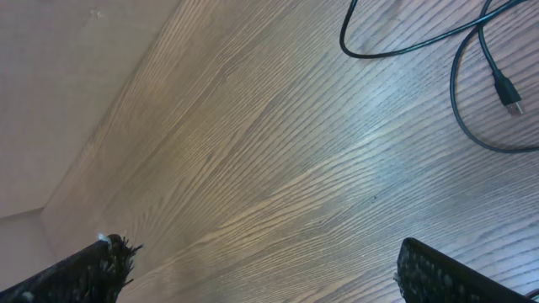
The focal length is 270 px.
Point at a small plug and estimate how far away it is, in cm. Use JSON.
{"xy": [509, 97], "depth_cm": 27.6}
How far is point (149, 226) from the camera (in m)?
0.632
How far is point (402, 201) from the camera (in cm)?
34.6
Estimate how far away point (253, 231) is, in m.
0.478
